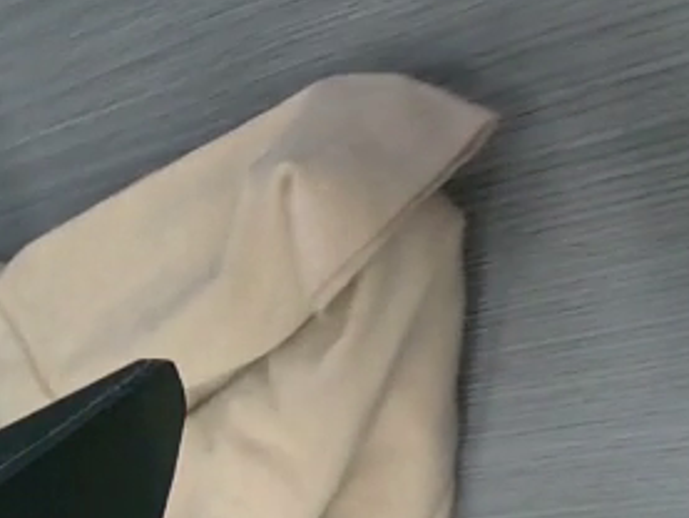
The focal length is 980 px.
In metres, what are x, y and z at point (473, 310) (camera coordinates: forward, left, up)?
(0.286, -0.039, -0.015)

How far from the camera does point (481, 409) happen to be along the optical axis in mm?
289

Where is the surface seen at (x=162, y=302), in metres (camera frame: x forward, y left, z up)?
(0.289, 0.051, -0.013)

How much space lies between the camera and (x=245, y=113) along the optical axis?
31.4 centimetres

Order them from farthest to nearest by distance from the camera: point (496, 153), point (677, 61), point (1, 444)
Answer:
1. point (496, 153)
2. point (677, 61)
3. point (1, 444)

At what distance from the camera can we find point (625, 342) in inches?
10.46

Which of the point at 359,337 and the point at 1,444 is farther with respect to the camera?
the point at 359,337

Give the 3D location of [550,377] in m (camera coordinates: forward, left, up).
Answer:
(0.278, -0.060, -0.034)

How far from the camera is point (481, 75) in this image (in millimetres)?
275

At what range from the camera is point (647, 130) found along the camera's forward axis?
0.837ft

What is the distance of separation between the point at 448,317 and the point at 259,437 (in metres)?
0.069

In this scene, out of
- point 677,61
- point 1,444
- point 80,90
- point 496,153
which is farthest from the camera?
point 80,90

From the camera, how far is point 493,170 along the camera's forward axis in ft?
0.910

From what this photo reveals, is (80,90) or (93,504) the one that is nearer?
(93,504)

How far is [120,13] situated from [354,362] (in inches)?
5.94

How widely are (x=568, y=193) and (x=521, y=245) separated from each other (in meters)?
0.021

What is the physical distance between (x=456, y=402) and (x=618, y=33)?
0.372 ft

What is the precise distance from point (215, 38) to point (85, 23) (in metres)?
0.051

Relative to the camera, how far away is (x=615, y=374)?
0.268 metres

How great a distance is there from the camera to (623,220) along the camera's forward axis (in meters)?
0.262

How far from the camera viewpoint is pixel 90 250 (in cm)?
30.5

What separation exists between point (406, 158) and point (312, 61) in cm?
7.6
